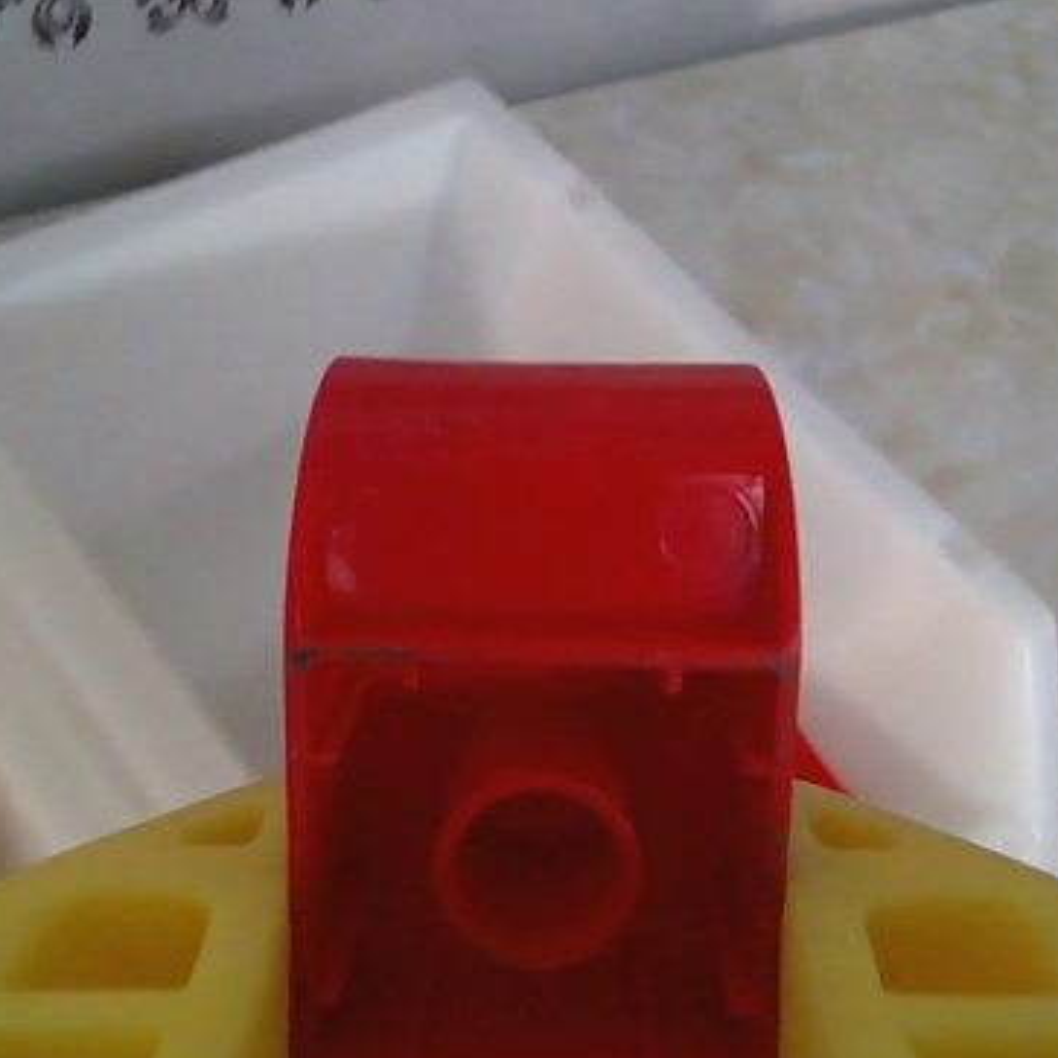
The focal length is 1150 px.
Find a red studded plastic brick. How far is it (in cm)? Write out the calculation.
Location: (546, 610)
Opposite edges: (290, 737), (794, 737)
Span in pixels = 794 − 290 = 504 px
Actual span ≈ 3.0 cm
Depth = focal length × actual span ÷ span in pixels = 1150 × 3.0 ÷ 504 = 6.8 cm
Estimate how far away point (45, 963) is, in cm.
6.4
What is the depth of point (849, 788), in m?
0.201
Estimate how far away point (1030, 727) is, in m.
0.177
